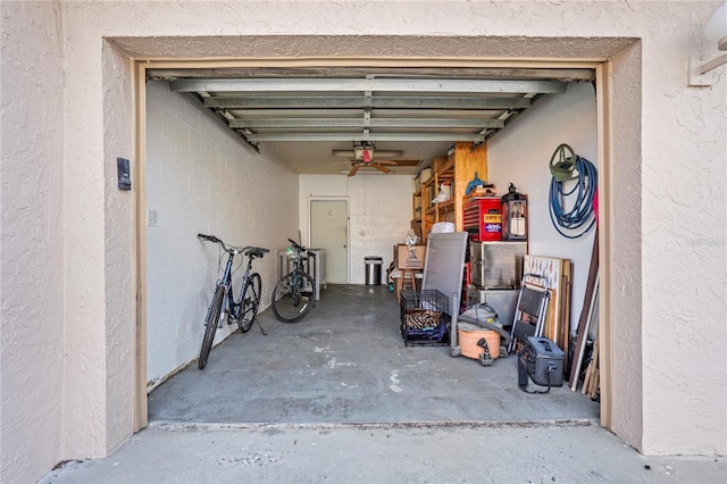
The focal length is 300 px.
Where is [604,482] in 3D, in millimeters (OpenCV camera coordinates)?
(977, 972, 1210)

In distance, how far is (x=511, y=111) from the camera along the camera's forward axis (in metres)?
2.81

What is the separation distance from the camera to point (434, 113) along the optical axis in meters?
2.85

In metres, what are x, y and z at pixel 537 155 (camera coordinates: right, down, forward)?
(1.64, -0.82, 2.82)

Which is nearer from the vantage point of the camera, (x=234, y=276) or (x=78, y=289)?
(x=78, y=289)

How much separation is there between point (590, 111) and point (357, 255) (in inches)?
193

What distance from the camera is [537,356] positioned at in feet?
6.61

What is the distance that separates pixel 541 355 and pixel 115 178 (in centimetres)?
264

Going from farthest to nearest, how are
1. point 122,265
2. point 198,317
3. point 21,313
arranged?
point 198,317 > point 122,265 > point 21,313

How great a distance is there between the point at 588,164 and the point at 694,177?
91 cm

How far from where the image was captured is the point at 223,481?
1.22 m

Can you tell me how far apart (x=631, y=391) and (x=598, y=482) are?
0.46m

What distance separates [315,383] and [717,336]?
2.10 metres

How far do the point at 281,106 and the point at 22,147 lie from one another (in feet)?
5.59

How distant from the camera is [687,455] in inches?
52.7

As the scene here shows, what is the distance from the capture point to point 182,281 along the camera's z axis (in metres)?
2.37

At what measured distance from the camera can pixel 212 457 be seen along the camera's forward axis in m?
1.35

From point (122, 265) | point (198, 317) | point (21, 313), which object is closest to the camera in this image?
point (21, 313)

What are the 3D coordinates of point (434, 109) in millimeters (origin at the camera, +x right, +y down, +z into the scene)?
(640, -1193, 2695)

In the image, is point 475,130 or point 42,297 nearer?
point 42,297

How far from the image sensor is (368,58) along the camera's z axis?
1.46 meters

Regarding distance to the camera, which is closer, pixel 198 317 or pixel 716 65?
pixel 716 65

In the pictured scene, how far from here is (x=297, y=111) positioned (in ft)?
9.25
